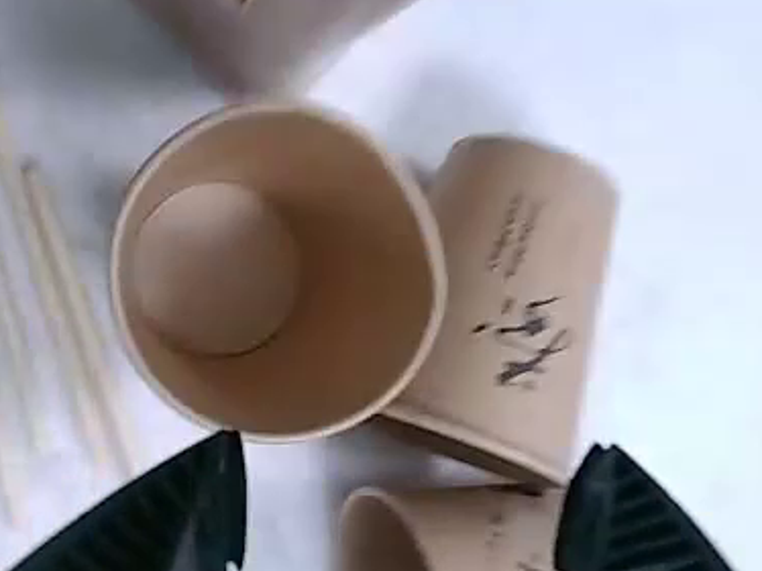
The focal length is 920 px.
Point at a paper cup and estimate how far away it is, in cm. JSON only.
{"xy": [526, 211], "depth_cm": 25.1}
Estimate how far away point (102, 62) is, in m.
0.273
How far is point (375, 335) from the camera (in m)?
0.241
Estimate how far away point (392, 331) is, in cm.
23.5
